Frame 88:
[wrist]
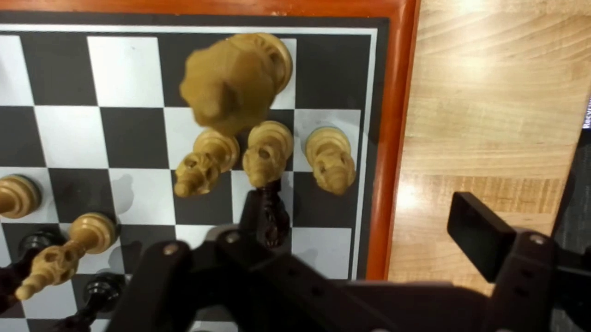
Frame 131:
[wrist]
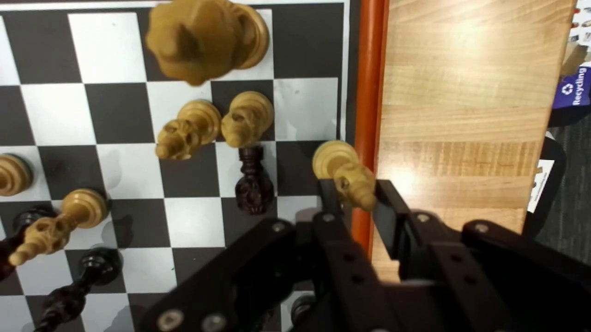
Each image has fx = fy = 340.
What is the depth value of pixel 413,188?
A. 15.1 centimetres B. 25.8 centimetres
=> B
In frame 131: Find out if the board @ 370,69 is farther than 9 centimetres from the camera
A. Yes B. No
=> A
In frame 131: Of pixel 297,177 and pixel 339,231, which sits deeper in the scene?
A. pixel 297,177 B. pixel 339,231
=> A
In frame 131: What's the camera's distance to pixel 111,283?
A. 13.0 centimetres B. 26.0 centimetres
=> B
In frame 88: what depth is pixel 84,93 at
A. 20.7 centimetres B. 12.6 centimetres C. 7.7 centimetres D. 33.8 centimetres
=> A
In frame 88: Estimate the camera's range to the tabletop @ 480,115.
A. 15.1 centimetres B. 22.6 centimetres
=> B
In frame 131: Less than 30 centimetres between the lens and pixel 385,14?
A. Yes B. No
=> A
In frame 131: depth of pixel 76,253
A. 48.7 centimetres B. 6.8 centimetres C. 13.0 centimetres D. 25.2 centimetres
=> D
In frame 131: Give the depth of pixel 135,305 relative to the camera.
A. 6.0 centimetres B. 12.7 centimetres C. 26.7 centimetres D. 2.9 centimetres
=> C
